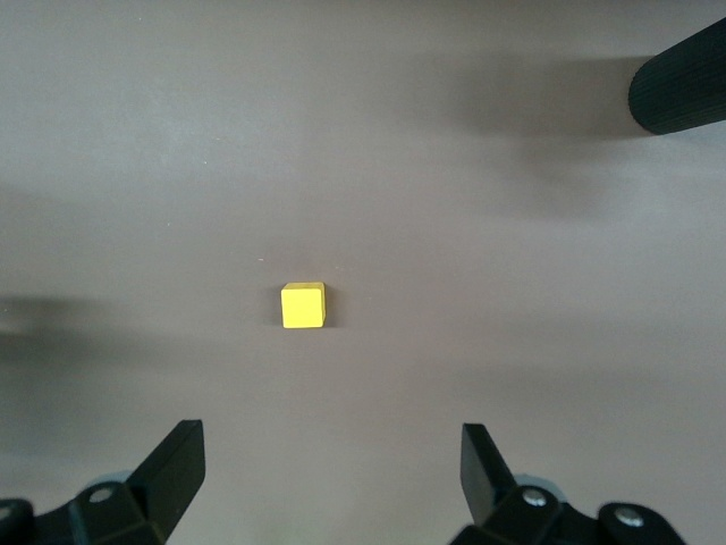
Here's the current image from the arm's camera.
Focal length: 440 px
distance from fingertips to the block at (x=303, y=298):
0.38 metres
